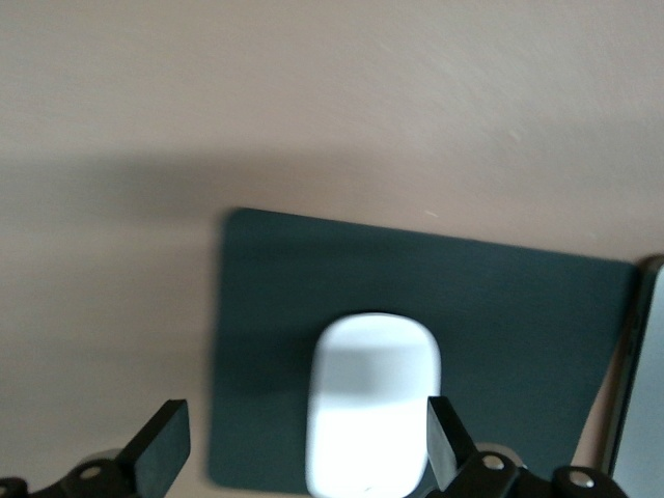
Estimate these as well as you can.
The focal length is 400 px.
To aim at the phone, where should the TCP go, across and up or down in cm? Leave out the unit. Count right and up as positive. 17.4, -5.7
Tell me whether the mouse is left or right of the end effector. right
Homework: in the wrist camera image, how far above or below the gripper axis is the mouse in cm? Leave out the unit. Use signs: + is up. 1.1
